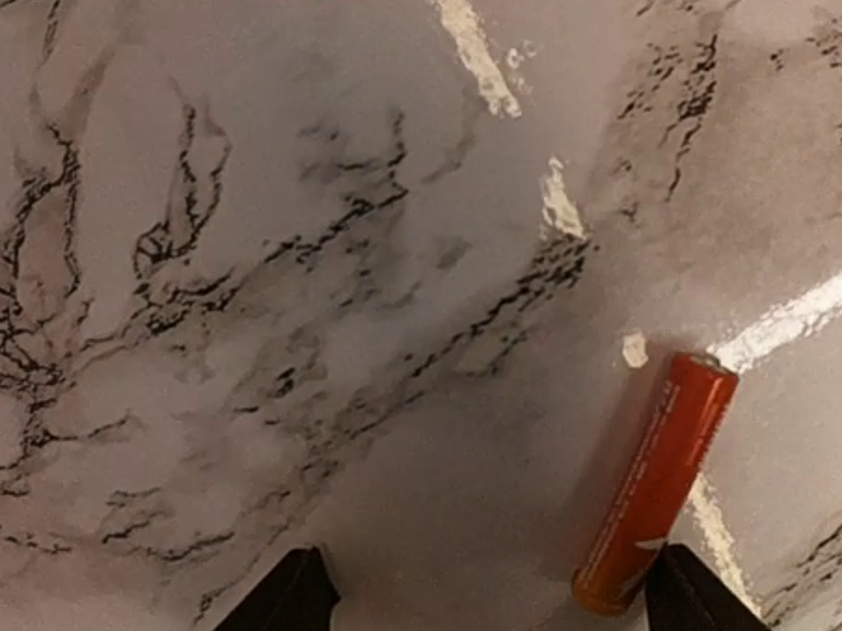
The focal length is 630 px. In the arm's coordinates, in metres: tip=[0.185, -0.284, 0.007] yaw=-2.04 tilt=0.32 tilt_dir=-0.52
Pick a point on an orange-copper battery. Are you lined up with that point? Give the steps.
Orange-copper battery: at (699, 389)
Spot straight below the gripper: (487, 575)
Error right in the picture: about 0.032 m
Error up in the picture: about 0.033 m
Picture right, in the arm's axes = (cos(yaw), sin(yaw)) = (cos(-2.04), sin(-2.04)) = (-0.452, -0.892)
Picture up, in the arm's axes = (-sin(yaw), cos(yaw)) = (0.892, -0.452)
Move = error right * picture right + error up * picture up = 0.032 * (-0.452, -0.892) + 0.033 * (0.892, -0.452) = (0.015, -0.043) m
Target = tip + move = (0.185, -0.284) + (0.015, -0.043) = (0.200, -0.327) m
Distance to move = sqrt(0.015^2 + (-0.043)^2) = 0.046 m
Lined up (within 0.02 m)? 0.046 >= 0.02, so no
